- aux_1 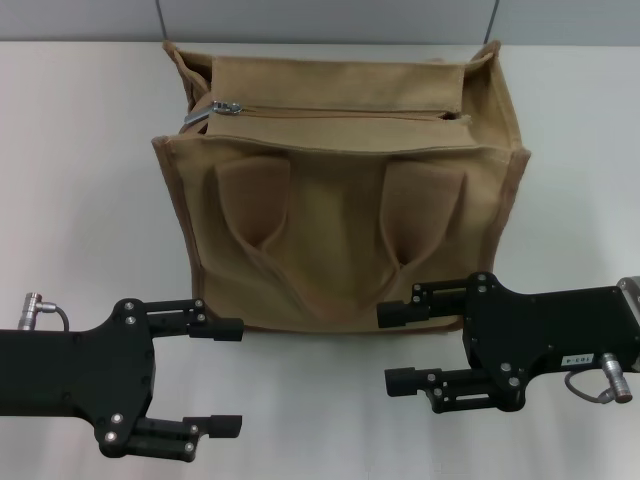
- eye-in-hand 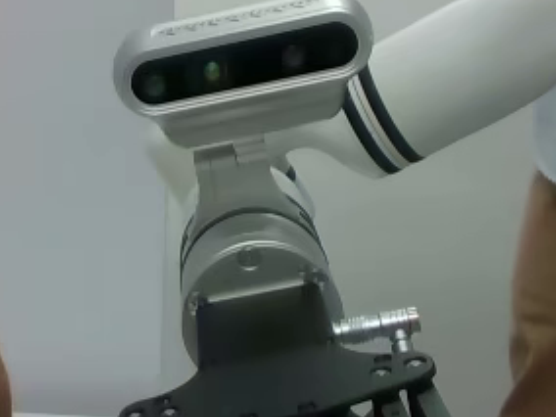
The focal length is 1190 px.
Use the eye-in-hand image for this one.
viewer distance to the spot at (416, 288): 1974 mm
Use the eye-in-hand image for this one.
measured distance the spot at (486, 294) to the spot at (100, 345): 1250 mm
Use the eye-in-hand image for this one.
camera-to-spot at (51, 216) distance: 843 mm
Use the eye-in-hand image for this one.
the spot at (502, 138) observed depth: 1957 mm
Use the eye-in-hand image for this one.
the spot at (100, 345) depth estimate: 858 mm
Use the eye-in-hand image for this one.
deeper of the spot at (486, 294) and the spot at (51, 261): The spot at (486, 294)
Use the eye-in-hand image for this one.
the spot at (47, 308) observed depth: 852 mm
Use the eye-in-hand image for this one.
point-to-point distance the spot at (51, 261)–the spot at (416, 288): 1195 mm
